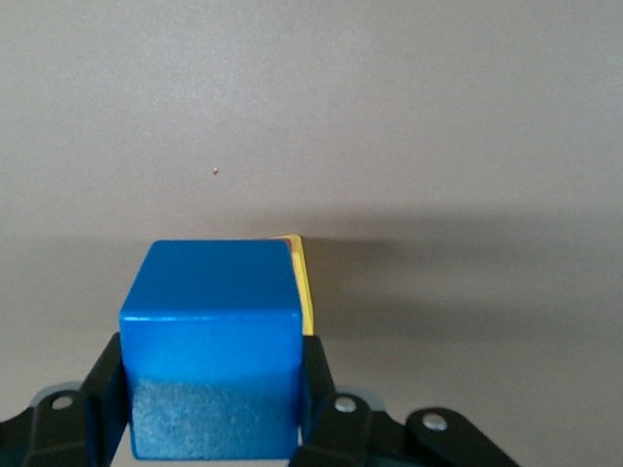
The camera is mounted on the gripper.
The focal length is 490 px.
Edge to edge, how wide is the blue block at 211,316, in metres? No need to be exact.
Maybe 0.05 m.

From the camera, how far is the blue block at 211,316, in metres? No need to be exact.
The camera is 0.13 m from the blue block at 211,316.

